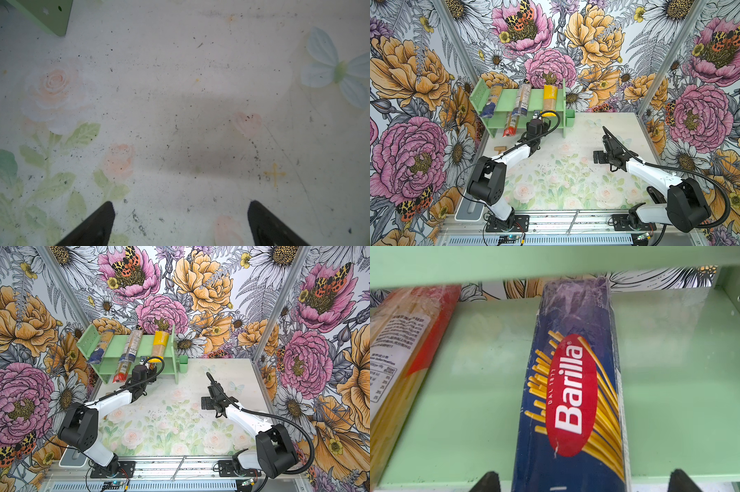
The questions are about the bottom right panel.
Find the offset of the dark blue Barilla box at x=573, y=404 from the fingertip point, expressed in the gripper frame. Report lengths in metres. No need to be exact.
left: 0.01 m, up: 0.00 m, forward: 0.05 m
